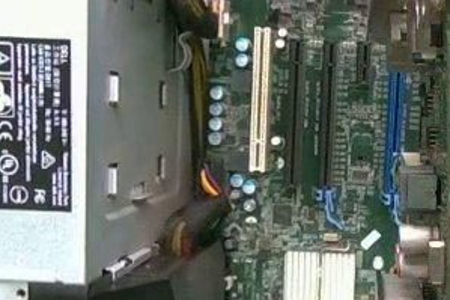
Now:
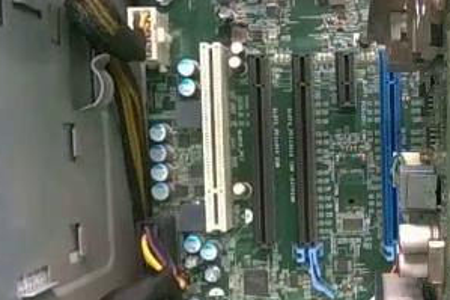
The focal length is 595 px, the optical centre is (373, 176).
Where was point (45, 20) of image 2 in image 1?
[154, 5]
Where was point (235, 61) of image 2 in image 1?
[280, 42]
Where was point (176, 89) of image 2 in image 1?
[233, 60]
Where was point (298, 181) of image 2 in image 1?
[321, 139]
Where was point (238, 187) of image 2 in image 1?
[275, 140]
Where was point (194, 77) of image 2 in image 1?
[248, 52]
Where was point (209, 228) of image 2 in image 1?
[251, 169]
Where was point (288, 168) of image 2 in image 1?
[314, 128]
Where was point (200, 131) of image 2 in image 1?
[249, 95]
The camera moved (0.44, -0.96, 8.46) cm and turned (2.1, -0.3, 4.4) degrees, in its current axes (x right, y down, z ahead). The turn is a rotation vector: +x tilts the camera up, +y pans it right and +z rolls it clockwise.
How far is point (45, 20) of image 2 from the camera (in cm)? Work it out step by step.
Match in image 1: (154, 5)
Lens distortion: small
Corrected for the turn = (154, 5) rotated by (-2.1, 0.3, -4.4) degrees = (148, 46)
Shift in x = 148 - 45 = 103 px
Pixels from centre = 148 - 373 = -225 px
Depth = (focal length · move right - pixels from centre · move ahead) / shift = (595 · 0.44 - (-225) · 8.46) / 103 = (261.8 - (-1903.5)) / 103 = 2165.3 / 103 = 21.0 cm
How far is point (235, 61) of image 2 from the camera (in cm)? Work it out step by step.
Match in image 1: (280, 42)
Lens distortion: small
Corrected for the turn = (280, 42) rotated by (-2.1, 0.3, -4.4) degrees = (275, 72)
Shift in x = 275 - 235 = 40 px
Pixels from centre = 275 - 373 = -98 px
Depth = (focal length · move right - pixels from centre · move ahead) / shift = (595 · 0.44 - (-98) · 8.46) / 40 = (261.8 - (-829.08)) / 40 = 1090.88 / 40 = 27.3 cm
